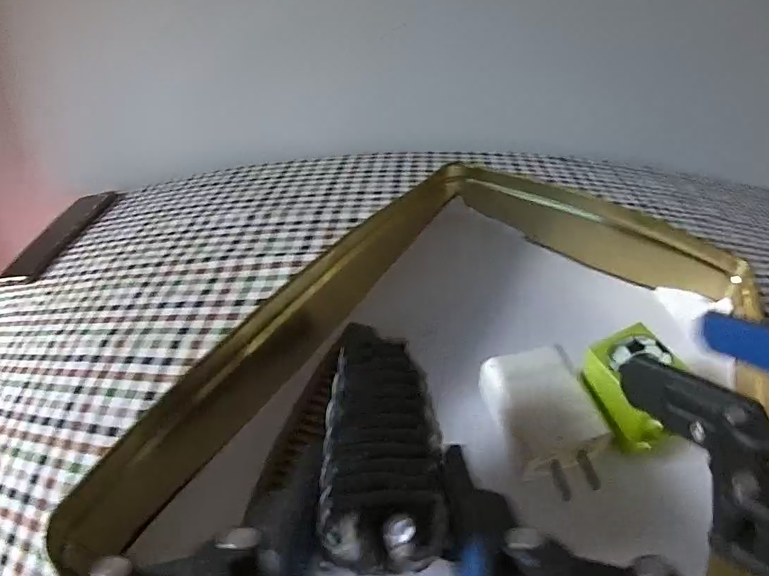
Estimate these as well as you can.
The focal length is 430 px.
<question>To separate the brick at [619, 382] from the black ribbed hair clip at [381, 424] by inserting the gripper between them, on which side of the brick at [619, 382] does it enter in the image, right or left?</question>
<answer>left</answer>
<question>If the black ribbed hair clip at [381, 424] were slid straight toward the brick at [619, 382], would it move right or left across the image?</question>
<answer>right</answer>
